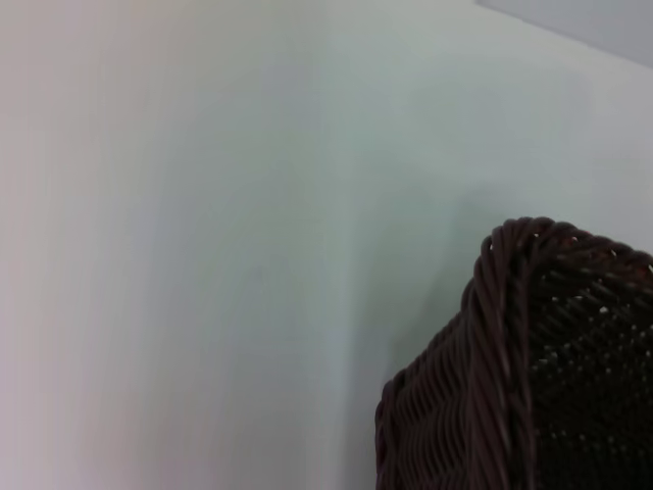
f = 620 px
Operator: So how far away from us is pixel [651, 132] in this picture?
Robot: 0.327 m
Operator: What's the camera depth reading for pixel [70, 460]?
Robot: 0.194 m
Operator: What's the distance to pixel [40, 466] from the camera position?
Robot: 0.191 m
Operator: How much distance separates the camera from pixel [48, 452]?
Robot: 0.193 m
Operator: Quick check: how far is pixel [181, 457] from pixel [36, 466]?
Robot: 0.043 m
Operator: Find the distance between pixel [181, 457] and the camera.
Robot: 0.205 m
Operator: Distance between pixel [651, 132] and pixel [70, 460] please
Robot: 0.310 m
